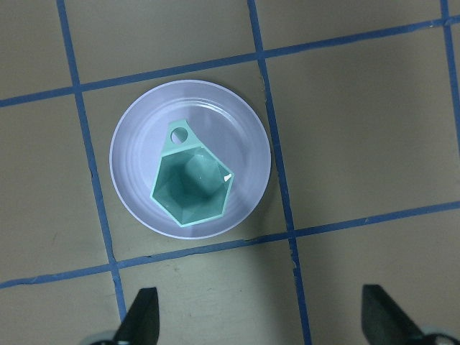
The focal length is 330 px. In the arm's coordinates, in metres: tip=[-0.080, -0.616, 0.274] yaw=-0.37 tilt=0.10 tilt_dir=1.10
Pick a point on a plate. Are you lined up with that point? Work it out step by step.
Plate: at (221, 118)
Where the gripper would land: (241, 217)
Gap right in the picture ≈ -0.024 m
Gap up in the picture ≈ 0.126 m
Picture right, in the arm's axes = (cos(yaw), sin(yaw)) = (cos(-0.37), sin(-0.37)) = (0.932, -0.362)
Picture up, in the arm's axes = (-sin(yaw), cos(yaw)) = (0.362, 0.932)
Move = gap right × picture right + gap up × picture up = -0.024 × (0.932, -0.362) + 0.126 × (0.362, 0.932) = (0.023, 0.126) m
Target = tip + move = (-0.080, -0.616) + (0.023, 0.126) = (-0.057, -0.490) m
Distance to move = √(0.023² + 0.126²) = 0.128 m
Lined up (within 0.02 m)? 0.128 ≥ 0.02, so no
